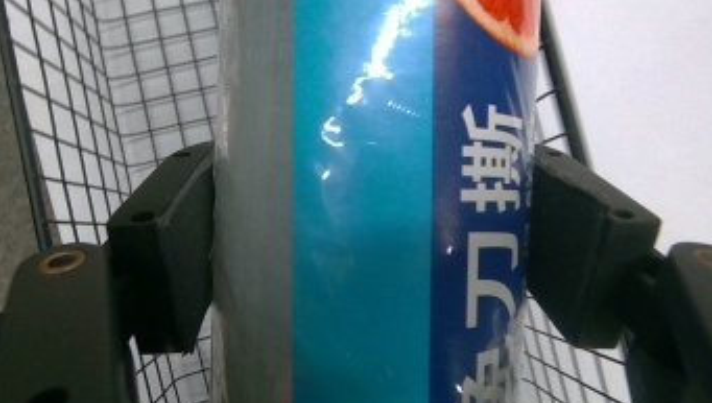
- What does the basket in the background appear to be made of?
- It appears to be made of dark metal wire.
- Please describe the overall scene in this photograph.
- Two black gripper fingers hold a shiny wrapped package with grey, bright blue and dark blue sections, white Chinese characters and a partial picture of a citrus slice. Behind it is a dark wire basket, with a pale surface visible on the right.
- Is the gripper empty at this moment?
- No, it is not.
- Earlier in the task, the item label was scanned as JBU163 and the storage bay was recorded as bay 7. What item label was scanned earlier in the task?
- JBU163
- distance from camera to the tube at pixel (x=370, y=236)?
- Approximately 7.1 centimeters
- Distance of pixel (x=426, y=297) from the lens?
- Approximately 7.2 centimeters
